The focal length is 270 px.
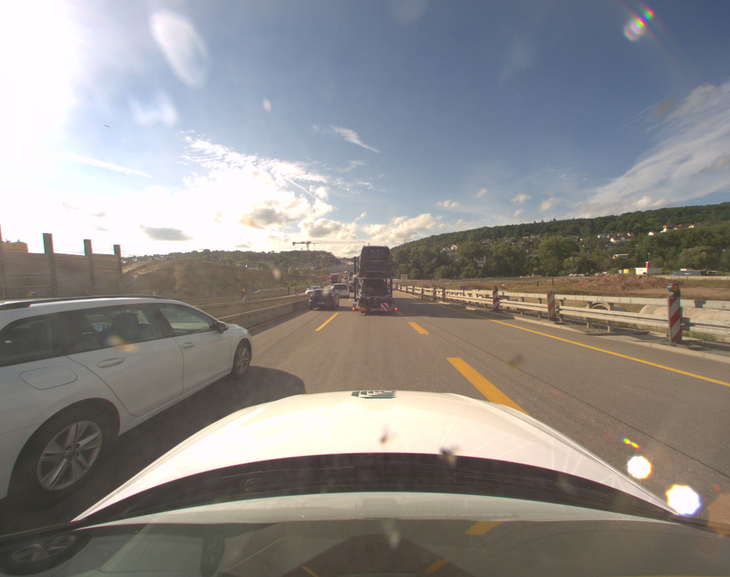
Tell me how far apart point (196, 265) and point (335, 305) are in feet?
95.2

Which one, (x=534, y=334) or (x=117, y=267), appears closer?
(x=534, y=334)

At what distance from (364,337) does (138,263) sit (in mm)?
40418

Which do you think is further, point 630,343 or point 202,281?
point 202,281

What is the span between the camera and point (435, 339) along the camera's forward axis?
25.9 ft

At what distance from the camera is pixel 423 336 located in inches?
332

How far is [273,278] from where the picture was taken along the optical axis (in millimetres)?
66621

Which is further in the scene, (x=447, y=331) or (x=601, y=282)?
(x=601, y=282)

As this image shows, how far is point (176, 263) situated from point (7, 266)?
1581 centimetres

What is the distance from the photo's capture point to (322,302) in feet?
58.3

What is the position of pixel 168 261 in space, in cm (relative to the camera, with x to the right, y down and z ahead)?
(-2629, -326, 3557)

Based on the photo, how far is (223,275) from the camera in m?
41.3

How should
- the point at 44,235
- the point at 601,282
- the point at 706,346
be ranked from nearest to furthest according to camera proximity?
the point at 706,346
the point at 44,235
the point at 601,282

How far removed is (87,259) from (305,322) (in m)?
26.7

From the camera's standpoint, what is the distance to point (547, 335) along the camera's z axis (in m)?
8.27

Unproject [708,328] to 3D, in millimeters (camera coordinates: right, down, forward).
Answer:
(7455, 914, 6020)

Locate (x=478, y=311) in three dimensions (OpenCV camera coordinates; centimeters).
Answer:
(633, 144, 1602)

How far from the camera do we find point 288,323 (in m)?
11.8

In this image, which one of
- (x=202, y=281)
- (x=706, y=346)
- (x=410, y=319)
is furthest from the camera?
(x=202, y=281)

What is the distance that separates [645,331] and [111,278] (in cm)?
3934

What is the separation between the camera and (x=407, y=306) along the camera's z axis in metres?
20.3

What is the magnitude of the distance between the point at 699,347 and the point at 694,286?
86501 mm

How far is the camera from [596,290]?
6990 centimetres
